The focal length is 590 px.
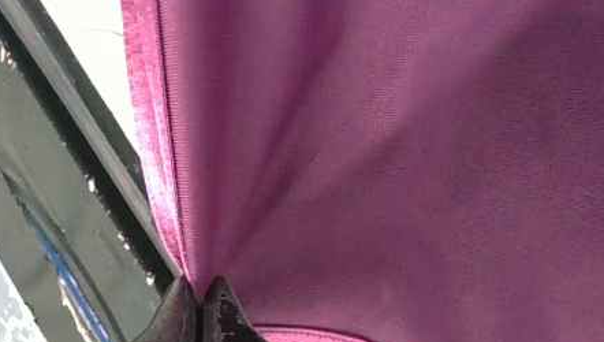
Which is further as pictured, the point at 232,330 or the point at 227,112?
the point at 227,112

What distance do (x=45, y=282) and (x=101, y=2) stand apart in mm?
158

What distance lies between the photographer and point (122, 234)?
0.248 metres

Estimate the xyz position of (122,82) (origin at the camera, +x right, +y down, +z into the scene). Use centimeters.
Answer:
(-6.9, -3.4, 22.1)

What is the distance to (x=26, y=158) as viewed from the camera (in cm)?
27.6

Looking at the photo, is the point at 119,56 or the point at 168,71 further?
the point at 119,56

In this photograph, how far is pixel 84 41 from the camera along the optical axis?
22.8 centimetres

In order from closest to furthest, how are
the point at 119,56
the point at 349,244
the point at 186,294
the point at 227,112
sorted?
1. the point at 186,294
2. the point at 227,112
3. the point at 349,244
4. the point at 119,56

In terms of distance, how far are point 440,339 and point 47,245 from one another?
0.672 ft

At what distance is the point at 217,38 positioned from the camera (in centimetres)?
14.3

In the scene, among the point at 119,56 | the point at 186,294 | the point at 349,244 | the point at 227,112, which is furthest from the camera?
the point at 119,56

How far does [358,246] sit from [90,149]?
140mm

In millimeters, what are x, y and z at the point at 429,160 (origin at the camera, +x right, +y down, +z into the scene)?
(31, -2, 157)

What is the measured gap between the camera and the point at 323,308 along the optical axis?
0.177m

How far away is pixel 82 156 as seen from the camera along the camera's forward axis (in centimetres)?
25.2

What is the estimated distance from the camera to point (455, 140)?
0.152m

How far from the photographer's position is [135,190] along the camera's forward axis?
240mm

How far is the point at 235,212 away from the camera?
153mm

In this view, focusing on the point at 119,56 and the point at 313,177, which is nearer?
the point at 313,177

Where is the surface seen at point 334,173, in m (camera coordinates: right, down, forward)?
(0.008, 0.001, 0.165)

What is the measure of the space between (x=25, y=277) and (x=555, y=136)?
0.276 metres

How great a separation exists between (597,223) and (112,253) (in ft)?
0.621

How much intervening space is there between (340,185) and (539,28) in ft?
0.195
